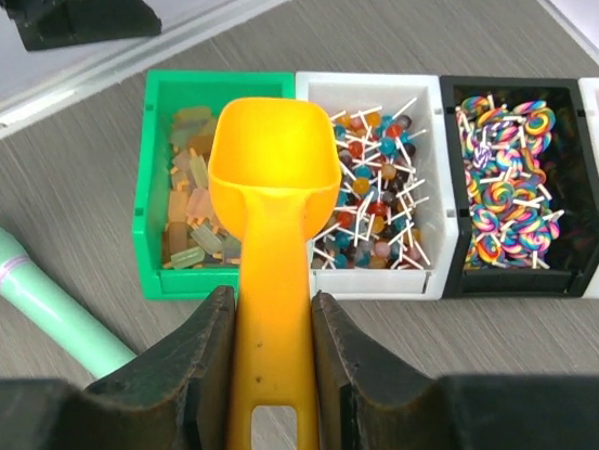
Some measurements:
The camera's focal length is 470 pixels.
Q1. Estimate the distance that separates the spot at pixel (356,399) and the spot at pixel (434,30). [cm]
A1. about 52.1 cm

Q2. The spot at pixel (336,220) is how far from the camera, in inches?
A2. about 15.6 in

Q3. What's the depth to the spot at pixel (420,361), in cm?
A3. about 39.5 cm

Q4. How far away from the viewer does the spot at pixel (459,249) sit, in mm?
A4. about 358 mm

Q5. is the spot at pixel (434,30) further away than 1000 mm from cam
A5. no

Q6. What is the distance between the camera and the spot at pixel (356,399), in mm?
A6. about 62 mm

